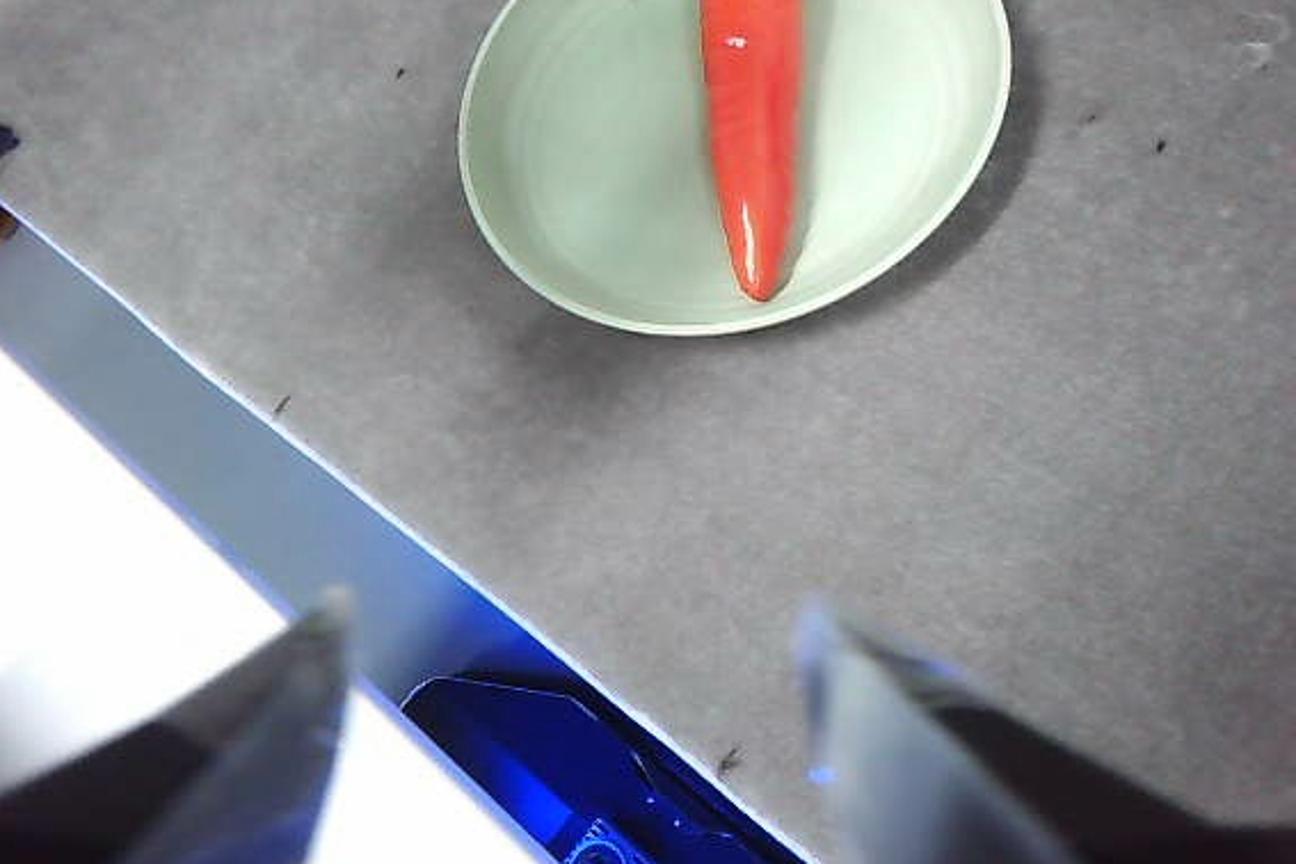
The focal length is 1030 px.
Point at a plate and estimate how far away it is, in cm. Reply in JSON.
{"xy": [588, 179], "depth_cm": 40.1}
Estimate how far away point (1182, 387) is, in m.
0.314
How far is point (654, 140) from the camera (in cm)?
39.9
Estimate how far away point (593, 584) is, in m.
0.345
